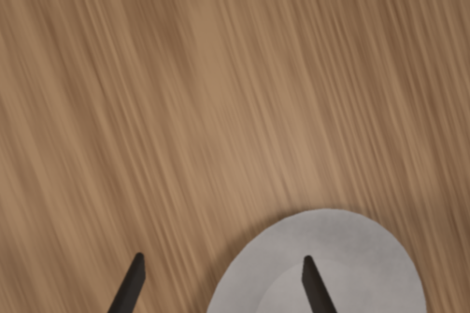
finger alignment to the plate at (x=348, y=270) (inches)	right 4.7, then down 3.4
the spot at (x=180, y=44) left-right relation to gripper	left
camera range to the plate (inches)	11.4
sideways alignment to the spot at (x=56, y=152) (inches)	left 5.0
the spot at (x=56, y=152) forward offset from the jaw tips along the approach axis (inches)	3.4
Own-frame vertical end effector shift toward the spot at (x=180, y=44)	up
